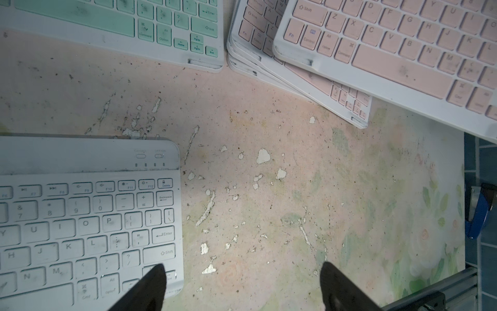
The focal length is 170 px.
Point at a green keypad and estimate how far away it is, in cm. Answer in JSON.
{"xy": [145, 25], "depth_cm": 17.3}
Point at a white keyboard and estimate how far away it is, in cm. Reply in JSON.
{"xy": [413, 52], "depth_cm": 16.3}
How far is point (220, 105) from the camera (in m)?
0.204
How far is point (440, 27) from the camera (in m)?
0.161
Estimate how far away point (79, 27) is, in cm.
15.3
